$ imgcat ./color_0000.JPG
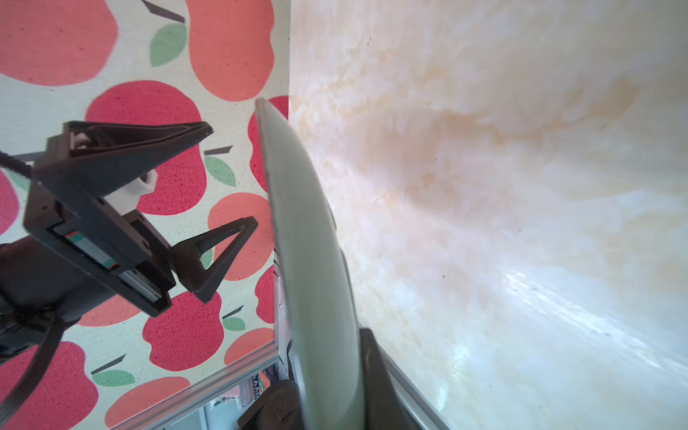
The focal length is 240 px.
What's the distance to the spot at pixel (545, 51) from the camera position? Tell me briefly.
Around 14 cm.
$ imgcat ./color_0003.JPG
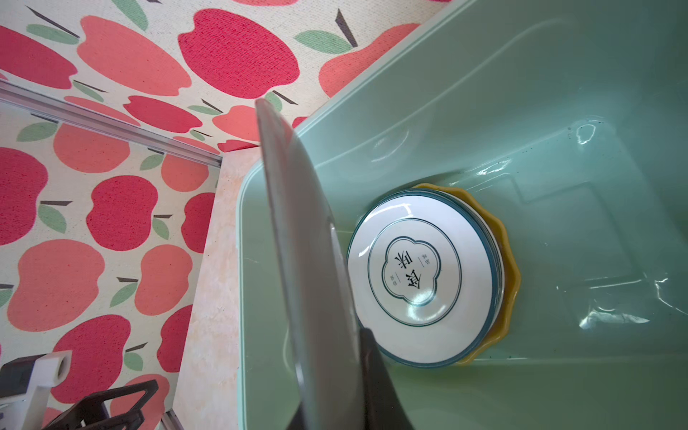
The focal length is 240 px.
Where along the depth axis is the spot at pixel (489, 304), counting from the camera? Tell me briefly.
Somewhere near 23 cm.
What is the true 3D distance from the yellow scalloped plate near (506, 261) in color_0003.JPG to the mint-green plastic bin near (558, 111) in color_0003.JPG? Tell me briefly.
Around 14 cm.
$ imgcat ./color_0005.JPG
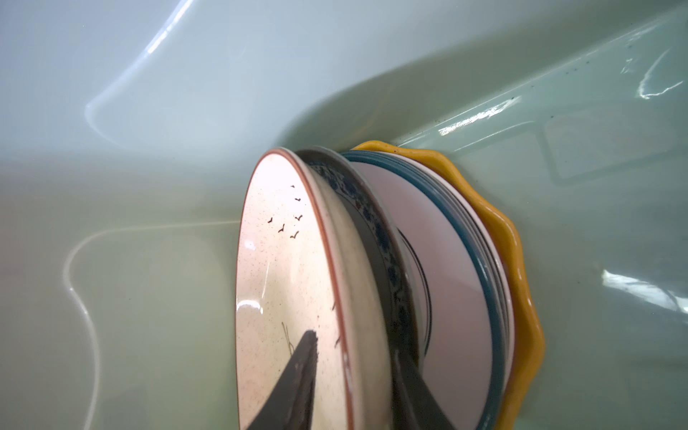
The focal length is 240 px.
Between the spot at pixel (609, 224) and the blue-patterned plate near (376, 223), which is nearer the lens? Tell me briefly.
It looks like the blue-patterned plate near (376, 223) is nearer.
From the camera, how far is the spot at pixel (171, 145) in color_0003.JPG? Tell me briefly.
70 cm.
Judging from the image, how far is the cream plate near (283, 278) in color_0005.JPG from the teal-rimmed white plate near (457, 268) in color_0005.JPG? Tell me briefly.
Around 11 cm, point to point.
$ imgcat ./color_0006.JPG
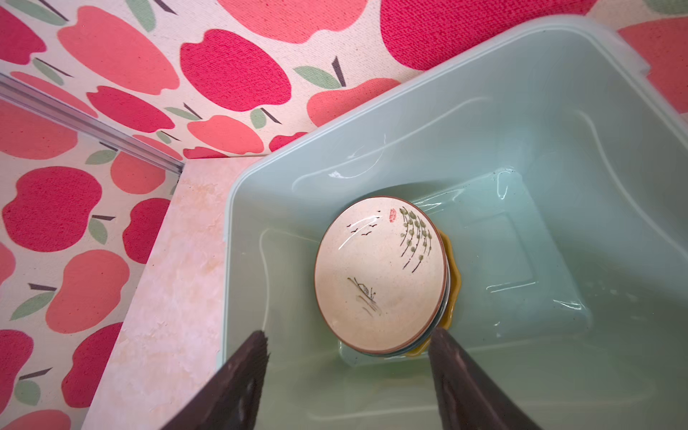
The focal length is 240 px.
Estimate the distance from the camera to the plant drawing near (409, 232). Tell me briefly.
I'd say 31 cm.
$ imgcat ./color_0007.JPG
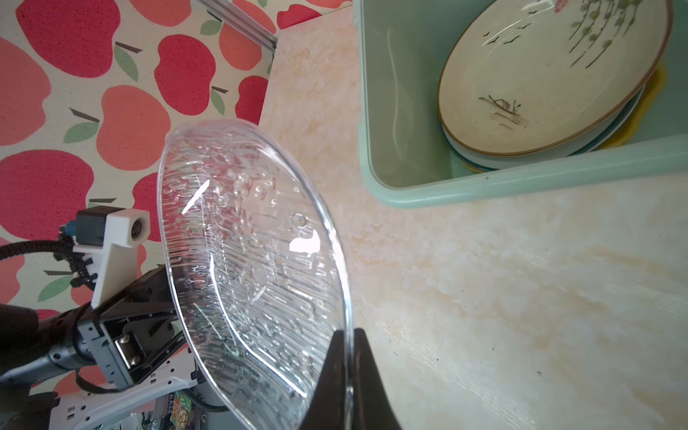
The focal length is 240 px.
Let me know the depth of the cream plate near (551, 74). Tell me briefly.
About 24 cm.
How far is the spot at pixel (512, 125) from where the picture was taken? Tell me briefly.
That's 26 cm.
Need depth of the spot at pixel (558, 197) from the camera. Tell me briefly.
Roughly 27 cm.
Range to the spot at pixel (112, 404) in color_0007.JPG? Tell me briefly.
I'd say 42 cm.
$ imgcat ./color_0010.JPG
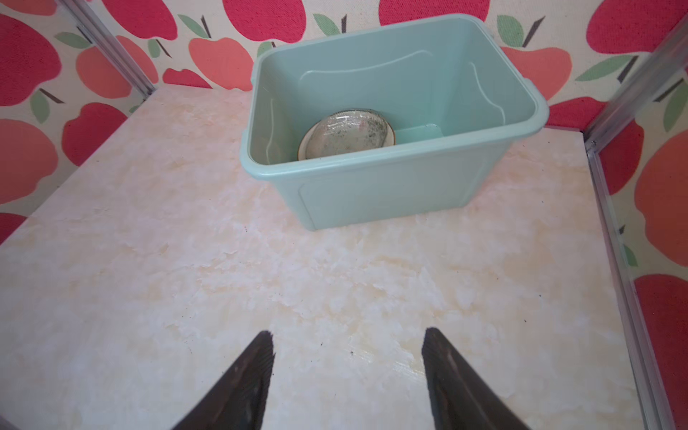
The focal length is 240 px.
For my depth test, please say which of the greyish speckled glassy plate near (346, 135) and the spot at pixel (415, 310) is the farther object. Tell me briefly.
I think the greyish speckled glassy plate near (346, 135).
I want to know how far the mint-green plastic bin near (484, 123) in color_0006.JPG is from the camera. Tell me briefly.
It's about 26 cm away.
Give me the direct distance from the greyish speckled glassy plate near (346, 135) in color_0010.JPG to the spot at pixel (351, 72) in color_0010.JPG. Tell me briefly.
I'd say 10 cm.
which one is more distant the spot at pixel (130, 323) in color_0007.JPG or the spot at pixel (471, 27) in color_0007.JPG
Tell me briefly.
The spot at pixel (471, 27) in color_0007.JPG sits farther back.
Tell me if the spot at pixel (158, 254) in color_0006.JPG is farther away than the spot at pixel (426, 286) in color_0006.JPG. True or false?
True
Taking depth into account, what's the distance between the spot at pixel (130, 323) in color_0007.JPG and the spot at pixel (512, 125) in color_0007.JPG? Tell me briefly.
Just about 41 cm.
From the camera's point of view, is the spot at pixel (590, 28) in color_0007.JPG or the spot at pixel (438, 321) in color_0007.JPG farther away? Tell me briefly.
The spot at pixel (438, 321) in color_0007.JPG, I'd say.
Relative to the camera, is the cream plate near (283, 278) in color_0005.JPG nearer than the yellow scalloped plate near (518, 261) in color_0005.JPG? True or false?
False
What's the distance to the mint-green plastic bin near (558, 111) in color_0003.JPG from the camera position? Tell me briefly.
It's roughly 23 cm from the lens.
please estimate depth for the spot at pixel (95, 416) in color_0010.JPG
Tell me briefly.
Estimated at 34 cm.
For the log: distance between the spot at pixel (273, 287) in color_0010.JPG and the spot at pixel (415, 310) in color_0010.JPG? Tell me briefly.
About 23 cm apart.
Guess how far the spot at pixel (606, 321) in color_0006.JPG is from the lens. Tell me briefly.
24 cm from the camera.
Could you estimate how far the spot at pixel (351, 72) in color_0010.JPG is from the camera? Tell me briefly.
It's 43 cm away.
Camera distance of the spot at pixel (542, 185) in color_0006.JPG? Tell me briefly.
Somewhere near 28 cm.
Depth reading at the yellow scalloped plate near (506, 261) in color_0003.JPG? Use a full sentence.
The yellow scalloped plate near (506, 261) in color_0003.JPG sits about 24 cm away.
